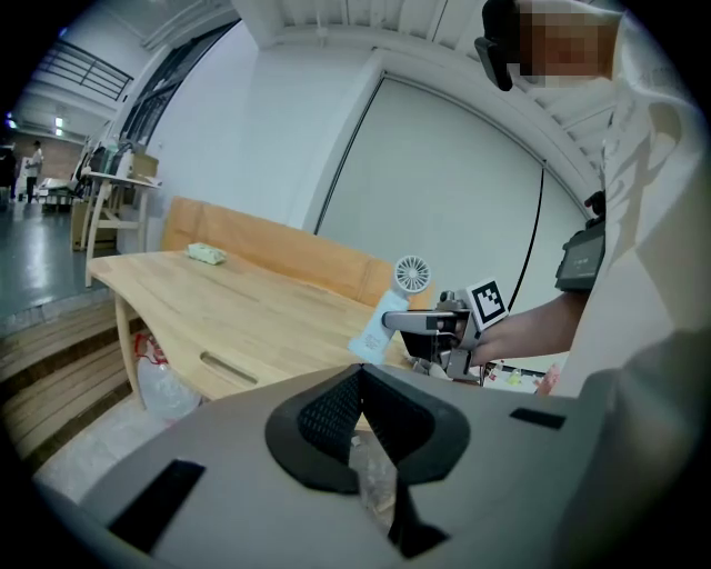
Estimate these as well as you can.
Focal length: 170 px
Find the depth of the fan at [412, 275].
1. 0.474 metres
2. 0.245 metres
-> 2.
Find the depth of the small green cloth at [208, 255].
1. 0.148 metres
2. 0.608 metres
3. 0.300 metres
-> 2.
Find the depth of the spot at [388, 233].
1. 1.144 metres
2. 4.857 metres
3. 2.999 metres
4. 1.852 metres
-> 1.
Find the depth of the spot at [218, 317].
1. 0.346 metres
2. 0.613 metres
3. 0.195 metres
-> 1.
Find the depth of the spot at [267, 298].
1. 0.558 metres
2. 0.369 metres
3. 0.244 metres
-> 1.
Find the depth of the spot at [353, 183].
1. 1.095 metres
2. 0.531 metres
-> 1.
